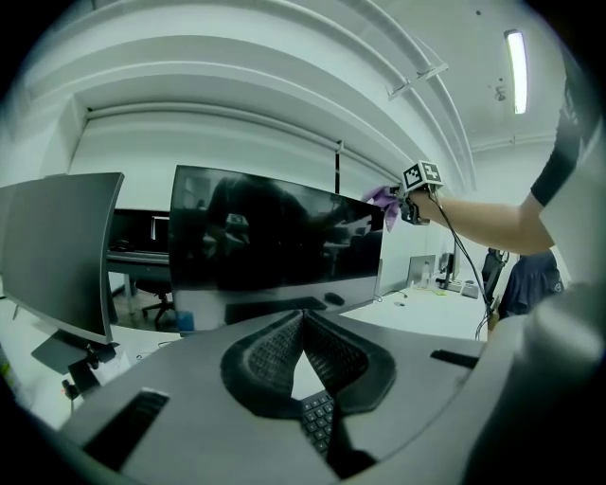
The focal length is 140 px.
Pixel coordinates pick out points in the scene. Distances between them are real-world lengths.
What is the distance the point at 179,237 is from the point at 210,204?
9.2 centimetres

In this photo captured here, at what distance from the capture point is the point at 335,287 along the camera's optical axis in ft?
1.38

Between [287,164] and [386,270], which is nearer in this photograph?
[287,164]

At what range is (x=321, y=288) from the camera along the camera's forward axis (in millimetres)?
395

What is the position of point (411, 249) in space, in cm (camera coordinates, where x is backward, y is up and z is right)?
(-149.4, -11.2, 132.3)

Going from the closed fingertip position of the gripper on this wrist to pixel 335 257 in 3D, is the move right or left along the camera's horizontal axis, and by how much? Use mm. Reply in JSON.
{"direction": "right", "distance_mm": 89}

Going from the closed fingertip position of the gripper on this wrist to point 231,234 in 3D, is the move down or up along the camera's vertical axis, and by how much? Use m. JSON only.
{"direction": "up", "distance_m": 0.066}

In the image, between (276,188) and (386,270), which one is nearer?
(276,188)

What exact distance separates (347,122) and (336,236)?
0.80m

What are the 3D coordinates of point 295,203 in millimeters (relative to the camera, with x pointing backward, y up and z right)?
(-343, 91, -16)

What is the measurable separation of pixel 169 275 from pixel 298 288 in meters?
0.30

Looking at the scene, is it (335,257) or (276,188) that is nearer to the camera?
(276,188)

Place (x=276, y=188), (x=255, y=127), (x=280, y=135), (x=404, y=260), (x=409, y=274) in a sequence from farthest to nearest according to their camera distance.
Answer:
1. (x=404, y=260)
2. (x=409, y=274)
3. (x=280, y=135)
4. (x=255, y=127)
5. (x=276, y=188)

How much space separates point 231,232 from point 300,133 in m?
0.86

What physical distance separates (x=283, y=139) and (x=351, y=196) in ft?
2.02

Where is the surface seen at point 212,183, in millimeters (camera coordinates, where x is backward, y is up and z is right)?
(-255, 117, -184)

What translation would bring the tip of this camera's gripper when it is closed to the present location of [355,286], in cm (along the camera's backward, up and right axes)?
(-35.2, -10.5, 17.4)

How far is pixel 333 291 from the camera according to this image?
0.42 metres

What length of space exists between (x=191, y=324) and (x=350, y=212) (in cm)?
51.7

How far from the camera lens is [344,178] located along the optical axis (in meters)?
0.98

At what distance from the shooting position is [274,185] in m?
0.32

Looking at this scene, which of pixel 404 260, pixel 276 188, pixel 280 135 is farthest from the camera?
pixel 404 260

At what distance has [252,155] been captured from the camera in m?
0.70

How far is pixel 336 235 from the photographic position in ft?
1.33

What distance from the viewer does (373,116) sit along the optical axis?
79.2 centimetres

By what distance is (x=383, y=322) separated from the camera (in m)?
0.54

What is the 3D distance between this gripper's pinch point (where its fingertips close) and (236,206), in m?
0.26
